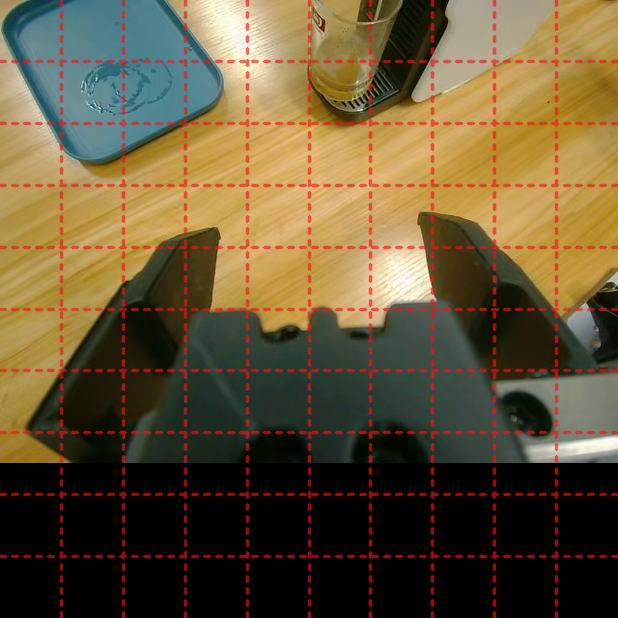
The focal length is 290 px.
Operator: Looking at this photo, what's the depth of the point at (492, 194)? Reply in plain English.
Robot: Looks like 31.1 centimetres.
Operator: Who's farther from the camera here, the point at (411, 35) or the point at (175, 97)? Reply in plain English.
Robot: The point at (175, 97), by depth.
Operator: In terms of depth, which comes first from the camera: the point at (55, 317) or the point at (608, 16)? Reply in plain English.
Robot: The point at (55, 317) is the nearer one.
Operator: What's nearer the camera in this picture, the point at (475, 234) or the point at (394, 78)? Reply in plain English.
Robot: The point at (475, 234) is closest.
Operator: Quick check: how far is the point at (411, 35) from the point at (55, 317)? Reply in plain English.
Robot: I'd say 39.3 centimetres.
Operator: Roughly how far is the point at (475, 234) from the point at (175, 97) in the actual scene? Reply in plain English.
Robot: 32.4 centimetres
